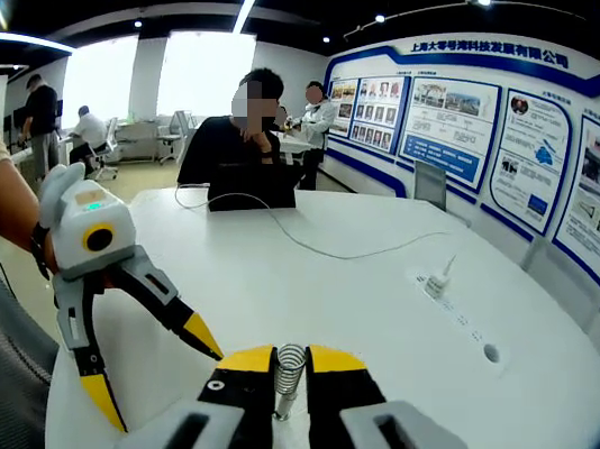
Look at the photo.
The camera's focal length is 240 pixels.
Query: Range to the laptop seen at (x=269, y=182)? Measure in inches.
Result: 22.1 inches
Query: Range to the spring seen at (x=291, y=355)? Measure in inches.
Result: 4.5 inches
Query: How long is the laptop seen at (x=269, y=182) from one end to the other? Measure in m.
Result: 0.209 metres
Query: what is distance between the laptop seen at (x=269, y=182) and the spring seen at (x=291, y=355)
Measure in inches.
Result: 19.2 inches
